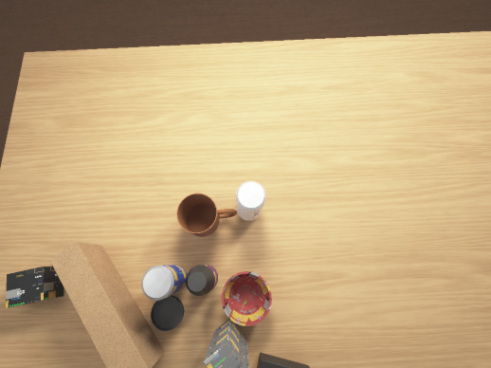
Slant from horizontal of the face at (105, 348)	0 degrees
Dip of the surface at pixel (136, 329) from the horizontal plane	90 degrees
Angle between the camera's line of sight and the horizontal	75 degrees
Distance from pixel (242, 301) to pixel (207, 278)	0.134 m
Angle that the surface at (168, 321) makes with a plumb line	90 degrees
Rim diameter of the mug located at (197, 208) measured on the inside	0.073 m
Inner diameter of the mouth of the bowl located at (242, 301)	0.085 m
